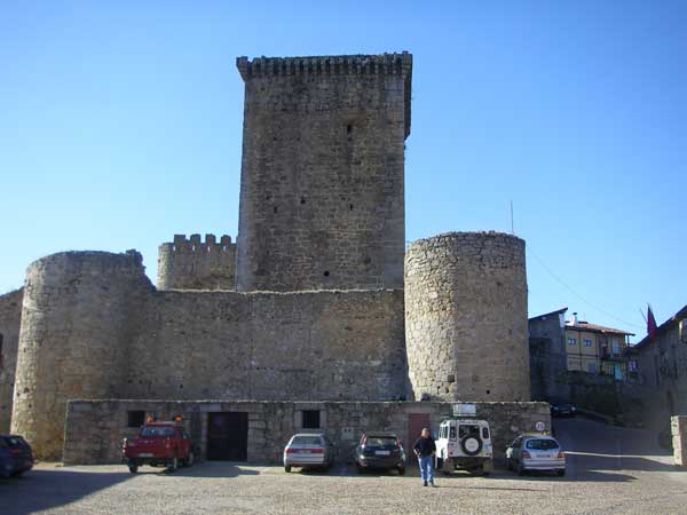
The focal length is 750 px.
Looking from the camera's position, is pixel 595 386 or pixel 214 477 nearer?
pixel 214 477

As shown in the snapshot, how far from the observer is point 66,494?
43.9 ft

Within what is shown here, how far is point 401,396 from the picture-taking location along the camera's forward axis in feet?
71.4

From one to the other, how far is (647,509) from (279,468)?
29.8 feet

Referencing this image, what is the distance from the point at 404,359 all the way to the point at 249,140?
11449 mm

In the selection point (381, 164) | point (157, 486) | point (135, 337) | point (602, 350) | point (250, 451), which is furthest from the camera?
point (602, 350)

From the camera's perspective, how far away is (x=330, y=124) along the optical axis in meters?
28.4

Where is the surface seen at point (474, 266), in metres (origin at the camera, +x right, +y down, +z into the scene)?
(3.53, 0.23, 20.16)

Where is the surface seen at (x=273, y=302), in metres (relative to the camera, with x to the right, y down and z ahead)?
(-2.15, 1.38, 22.88)

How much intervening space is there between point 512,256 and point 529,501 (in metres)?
8.99

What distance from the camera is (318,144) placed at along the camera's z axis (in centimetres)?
2820

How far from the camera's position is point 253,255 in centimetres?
2748

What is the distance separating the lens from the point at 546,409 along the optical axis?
18.4m

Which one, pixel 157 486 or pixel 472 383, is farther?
pixel 472 383

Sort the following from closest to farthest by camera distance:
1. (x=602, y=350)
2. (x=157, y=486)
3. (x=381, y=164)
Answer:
(x=157, y=486), (x=381, y=164), (x=602, y=350)

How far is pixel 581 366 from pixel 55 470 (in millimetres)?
38572

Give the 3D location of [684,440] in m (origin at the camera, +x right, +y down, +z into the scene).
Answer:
(8.83, 4.73, 19.39)

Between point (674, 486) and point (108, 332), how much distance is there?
52.5ft

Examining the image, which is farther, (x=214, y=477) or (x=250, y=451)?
(x=250, y=451)

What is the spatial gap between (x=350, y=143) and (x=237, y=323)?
8933 millimetres

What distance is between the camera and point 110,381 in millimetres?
22531

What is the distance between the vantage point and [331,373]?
22234mm

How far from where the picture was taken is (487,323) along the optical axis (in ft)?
65.1
